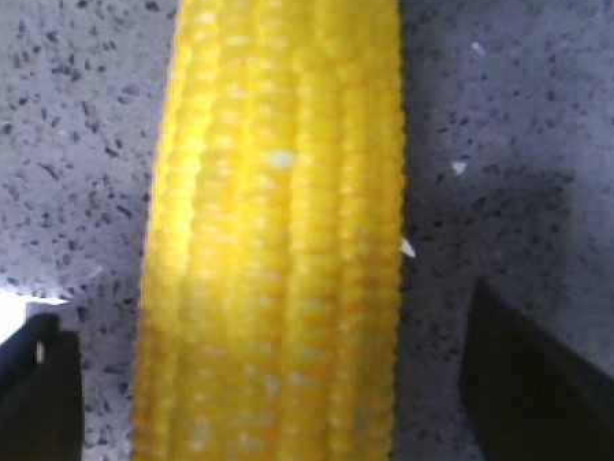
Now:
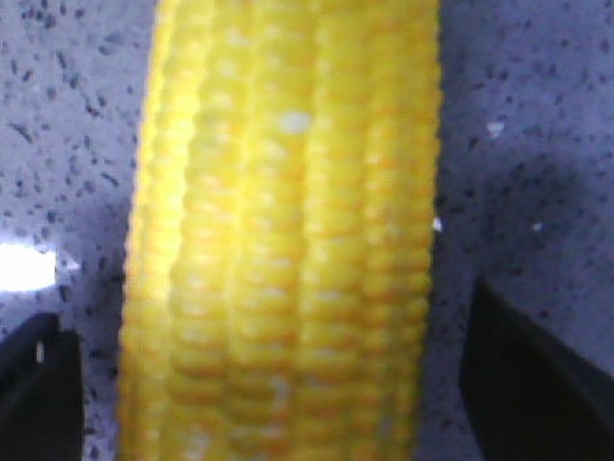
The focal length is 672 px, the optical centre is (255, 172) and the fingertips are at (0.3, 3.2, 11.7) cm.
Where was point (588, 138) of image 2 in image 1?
[540, 175]
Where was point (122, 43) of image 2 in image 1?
[137, 93]
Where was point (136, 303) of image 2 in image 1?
[148, 314]
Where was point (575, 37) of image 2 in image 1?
[524, 88]
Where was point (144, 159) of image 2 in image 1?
[157, 191]
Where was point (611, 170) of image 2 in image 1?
[561, 202]
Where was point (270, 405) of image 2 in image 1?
[262, 398]
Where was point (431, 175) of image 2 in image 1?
[397, 204]
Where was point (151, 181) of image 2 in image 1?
[163, 209]
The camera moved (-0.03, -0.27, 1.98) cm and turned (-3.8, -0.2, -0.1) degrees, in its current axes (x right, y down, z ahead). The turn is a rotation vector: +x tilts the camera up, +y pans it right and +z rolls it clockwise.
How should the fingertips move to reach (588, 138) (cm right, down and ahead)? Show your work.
Match in image 1: (540, 175)
Lens distortion: small
With the camera's turn undone = (540, 175) rotated by (3.8, 0.2, 0.1) degrees = (543, 131)
Disparity in x = 543 - 588 = -45 px
Pixels from centre = 543 - 255 = 288 px
Depth = (focal length * move right - pixels from centre * move ahead) / disparity = (672 * (-0.03) - 288 * 1.98) / (-45) = (-20.16 - 570.24) / (-45) = -590.4 / (-45) = 13.1 cm
Right of the camera = (x - centre x) * depth / focal length = (588 - 255) * 13.1 / 672 = 6.5 cm
Down from the camera = (y - centre y) * depth / focal length = (138 - 172) * 13.1 / 672 = -0.7 cm
From the fingertips = (right, down, depth) - fingertips = (6.5, -0.7, 13.1) - (0.3, 3.2, 11.7) = (6.2, -3.9, 1.4) cm
Would the fingertips close on that exact spot? no
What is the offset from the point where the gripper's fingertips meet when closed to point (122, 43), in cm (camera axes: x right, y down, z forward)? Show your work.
Match in image 1: (137, 93)
Lens distortion: small, but the shift is too small to rely on once the turn is undone
Estimated depth: about 13.0 cm
Right of the camera = (x - centre x) * depth / focal length = (122 - 255) * 13.0 / 672 = -2.6 cm
Down from the camera = (y - centre y) * depth / focal length = (43 - 172) * 13.0 / 672 = -2.5 cm
From the fingertips = (right, down, depth) - fingertips = (-2.6, -2.5, 13.0) - (0.3, 3.2, 11.7) = (-2.9, -5.7, 1.3) cm
Would the fingertips close on that exact spot? no
